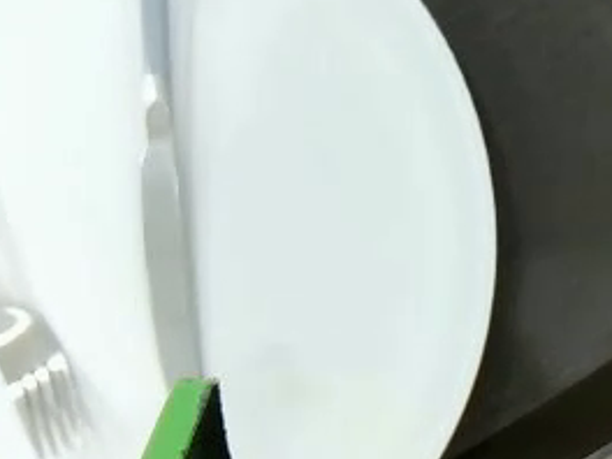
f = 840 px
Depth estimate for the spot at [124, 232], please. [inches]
The depth is 11.1 in.
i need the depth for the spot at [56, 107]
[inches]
I'd estimate 11.2 in.
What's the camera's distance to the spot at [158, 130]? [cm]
It's roughly 27.3 cm from the lens.
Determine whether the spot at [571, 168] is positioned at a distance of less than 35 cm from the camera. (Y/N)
Y.
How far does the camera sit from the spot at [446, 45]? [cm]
The depth is 24.1 cm.
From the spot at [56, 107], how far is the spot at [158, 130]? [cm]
roughly 4.2 cm
